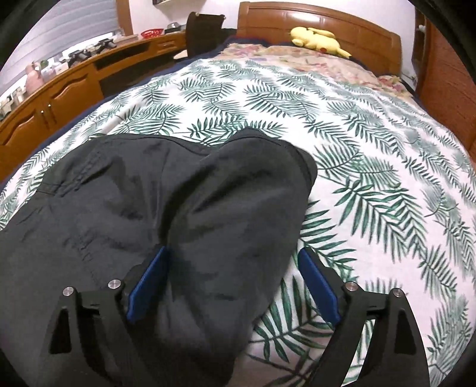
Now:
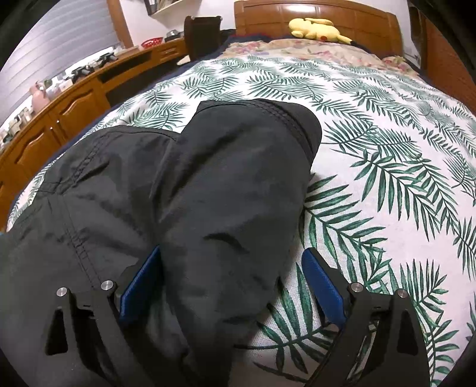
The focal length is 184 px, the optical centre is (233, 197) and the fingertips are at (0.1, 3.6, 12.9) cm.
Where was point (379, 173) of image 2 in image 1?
[357, 200]
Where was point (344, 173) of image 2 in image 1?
[326, 198]
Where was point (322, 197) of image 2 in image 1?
[305, 220]
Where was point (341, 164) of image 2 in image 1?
[325, 190]
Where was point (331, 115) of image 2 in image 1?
[321, 139]
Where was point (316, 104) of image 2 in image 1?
[308, 126]
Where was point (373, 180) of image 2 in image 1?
[351, 207]
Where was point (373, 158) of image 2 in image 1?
[354, 185]
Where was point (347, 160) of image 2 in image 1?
[330, 186]
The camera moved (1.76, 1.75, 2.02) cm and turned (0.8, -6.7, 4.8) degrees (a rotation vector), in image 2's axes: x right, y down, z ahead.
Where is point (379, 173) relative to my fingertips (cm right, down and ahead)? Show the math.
Match in image 1: (357, 200)
Lens distortion: too large to triangulate
Depth by eye ≈ 13.9 cm
Right of the camera ≈ 14.6 cm
Down from the camera ≈ -2.4 cm
From the fingertips = (right, down, depth) − fingertips = (14.6, -2.4, 13.9) − (0.1, 3.6, 12.9) = (14.5, -6.0, 1.0) cm
Would closing now pinch that exact spot? no
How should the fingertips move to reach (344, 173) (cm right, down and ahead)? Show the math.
Match in image 1: (326, 198)
Lens distortion: too large to triangulate
Depth by eye ≈ 14.8 cm
Right of the camera ≈ 10.4 cm
Down from the camera ≈ -2.3 cm
From the fingertips = (right, down, depth) − fingertips = (10.4, -2.3, 14.8) − (0.1, 3.6, 12.9) = (10.3, -5.9, 1.9) cm
Would closing now pinch that exact spot? no
